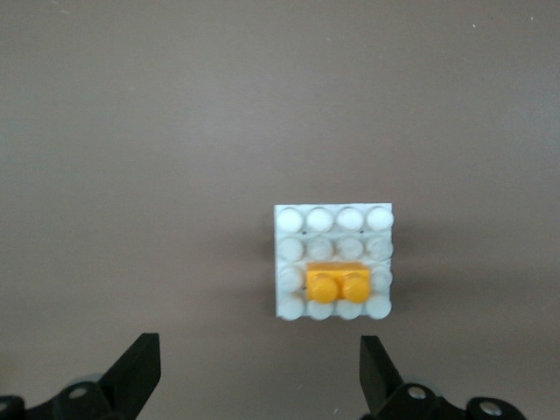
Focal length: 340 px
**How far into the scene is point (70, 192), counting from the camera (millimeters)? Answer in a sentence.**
Measured from the camera, point (70, 192) is 376 mm away.

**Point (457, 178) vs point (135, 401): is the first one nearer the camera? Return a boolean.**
False

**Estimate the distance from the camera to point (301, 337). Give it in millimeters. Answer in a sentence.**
From the look of it, point (301, 337) is 393 mm from the camera.

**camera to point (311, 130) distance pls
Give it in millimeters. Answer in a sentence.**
From where the picture was taken, point (311, 130) is about 363 mm away.

